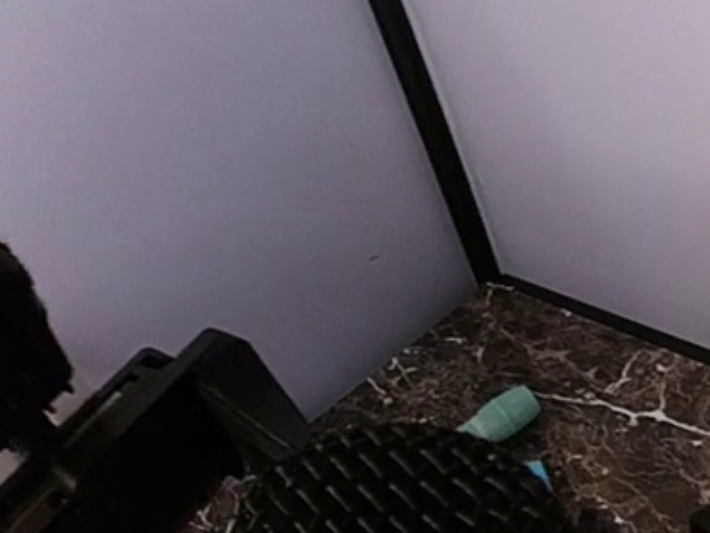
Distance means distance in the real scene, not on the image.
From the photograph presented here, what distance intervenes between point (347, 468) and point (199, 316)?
723 mm

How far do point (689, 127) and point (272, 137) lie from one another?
469 millimetres

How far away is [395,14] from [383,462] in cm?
77.9

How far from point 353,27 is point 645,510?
640 millimetres

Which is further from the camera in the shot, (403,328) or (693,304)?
(403,328)

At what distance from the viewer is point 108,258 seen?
71.0 cm

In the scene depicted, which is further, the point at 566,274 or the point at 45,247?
the point at 566,274

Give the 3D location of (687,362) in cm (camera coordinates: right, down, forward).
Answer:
(35.9, 11.0, 65.0)

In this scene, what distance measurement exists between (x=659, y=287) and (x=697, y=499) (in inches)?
10.20

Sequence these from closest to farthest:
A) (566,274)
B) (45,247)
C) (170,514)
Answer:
(170,514) → (45,247) → (566,274)

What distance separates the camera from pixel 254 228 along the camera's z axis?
792 mm

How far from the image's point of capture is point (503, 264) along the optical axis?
94.9cm

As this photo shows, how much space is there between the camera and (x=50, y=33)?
2.019 ft

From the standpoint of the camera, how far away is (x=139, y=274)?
733 mm

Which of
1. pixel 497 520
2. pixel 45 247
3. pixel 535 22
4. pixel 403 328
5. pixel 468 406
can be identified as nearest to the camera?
pixel 497 520

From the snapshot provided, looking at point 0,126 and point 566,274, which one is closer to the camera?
point 0,126

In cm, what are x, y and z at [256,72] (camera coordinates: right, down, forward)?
(-11.7, -22.5, 74.2)

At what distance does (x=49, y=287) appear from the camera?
2.244ft

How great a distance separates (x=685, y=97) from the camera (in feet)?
1.690

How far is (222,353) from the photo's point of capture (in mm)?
200

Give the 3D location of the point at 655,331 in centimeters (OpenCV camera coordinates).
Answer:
(35.1, 8.1, 71.8)

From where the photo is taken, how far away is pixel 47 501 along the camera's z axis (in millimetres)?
173

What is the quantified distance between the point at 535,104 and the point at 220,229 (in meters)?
0.389
